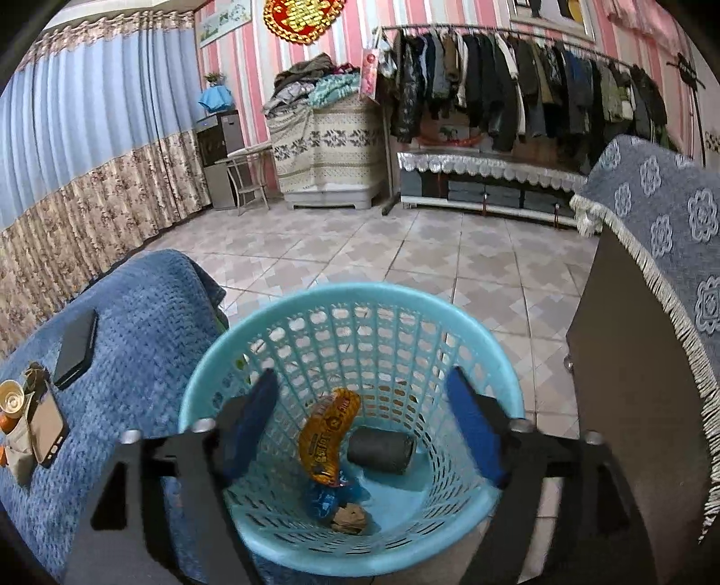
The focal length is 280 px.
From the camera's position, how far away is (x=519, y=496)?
0.043 metres

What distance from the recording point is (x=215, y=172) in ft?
7.610

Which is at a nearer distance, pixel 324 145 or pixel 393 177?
pixel 324 145

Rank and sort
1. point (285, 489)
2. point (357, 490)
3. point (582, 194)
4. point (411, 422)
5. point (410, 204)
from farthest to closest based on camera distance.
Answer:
1. point (410, 204)
2. point (582, 194)
3. point (411, 422)
4. point (357, 490)
5. point (285, 489)

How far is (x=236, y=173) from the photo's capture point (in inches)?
90.63

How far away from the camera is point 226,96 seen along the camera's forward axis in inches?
77.81

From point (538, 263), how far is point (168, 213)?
3093 mm

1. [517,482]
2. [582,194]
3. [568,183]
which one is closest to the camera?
[517,482]

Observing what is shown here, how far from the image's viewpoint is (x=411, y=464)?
32.5 centimetres

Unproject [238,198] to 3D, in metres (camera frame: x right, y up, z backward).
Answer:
(-1.192, 0.940, -2.405)

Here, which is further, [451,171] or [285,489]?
[451,171]

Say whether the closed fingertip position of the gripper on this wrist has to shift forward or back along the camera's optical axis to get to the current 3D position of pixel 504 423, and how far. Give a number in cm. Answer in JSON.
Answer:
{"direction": "back", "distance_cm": 5.8}

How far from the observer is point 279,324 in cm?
26.6

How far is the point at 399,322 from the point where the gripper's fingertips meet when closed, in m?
0.144

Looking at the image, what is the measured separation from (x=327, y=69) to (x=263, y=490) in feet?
7.362

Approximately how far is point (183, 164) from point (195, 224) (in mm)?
691

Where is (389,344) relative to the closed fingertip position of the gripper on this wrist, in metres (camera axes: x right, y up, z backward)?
(0.028, -0.016, -0.161)

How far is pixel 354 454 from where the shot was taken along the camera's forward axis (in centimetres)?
31.1

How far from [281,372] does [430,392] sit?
0.535ft

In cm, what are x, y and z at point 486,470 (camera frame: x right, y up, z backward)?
(3.7, -5.1, -6.3)

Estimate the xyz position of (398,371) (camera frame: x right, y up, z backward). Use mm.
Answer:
(42, -87, -307)

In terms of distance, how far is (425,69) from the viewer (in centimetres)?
117.1

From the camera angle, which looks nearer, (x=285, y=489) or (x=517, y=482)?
(x=517, y=482)

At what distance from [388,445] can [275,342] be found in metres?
0.189

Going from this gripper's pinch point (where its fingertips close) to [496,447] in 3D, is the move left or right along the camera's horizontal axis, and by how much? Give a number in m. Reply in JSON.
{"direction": "right", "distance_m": 0.037}

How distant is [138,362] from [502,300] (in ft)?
3.665

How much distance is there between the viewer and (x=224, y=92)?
1.953m
